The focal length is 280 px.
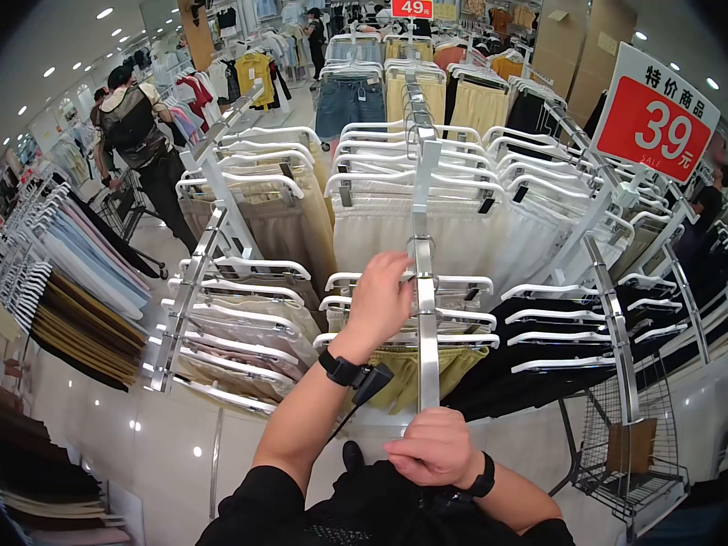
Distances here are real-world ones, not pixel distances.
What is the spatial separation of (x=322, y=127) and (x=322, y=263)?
1245mm

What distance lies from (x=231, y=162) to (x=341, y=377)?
20.36 inches

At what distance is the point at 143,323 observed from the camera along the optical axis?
1.461 metres

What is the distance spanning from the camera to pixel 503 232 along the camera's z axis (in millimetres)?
630

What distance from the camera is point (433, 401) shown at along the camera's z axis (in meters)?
0.316

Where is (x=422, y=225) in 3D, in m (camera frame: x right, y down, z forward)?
(0.102, -0.084, 0.479)

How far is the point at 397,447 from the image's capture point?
0.246 meters

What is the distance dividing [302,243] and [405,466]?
539mm

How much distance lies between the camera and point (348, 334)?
38.5 centimetres

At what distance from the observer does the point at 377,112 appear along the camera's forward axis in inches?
59.29

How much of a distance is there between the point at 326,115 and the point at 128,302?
1783 millimetres

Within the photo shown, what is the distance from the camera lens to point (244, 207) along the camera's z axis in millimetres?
606

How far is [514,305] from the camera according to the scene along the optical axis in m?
0.536

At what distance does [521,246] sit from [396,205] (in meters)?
0.358

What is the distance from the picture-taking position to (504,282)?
76.1 centimetres

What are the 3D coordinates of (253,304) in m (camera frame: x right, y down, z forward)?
(-0.258, 0.072, 0.614)

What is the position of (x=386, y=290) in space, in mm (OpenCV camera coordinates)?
(31, 25, 386)

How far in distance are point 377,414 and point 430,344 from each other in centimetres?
122.9
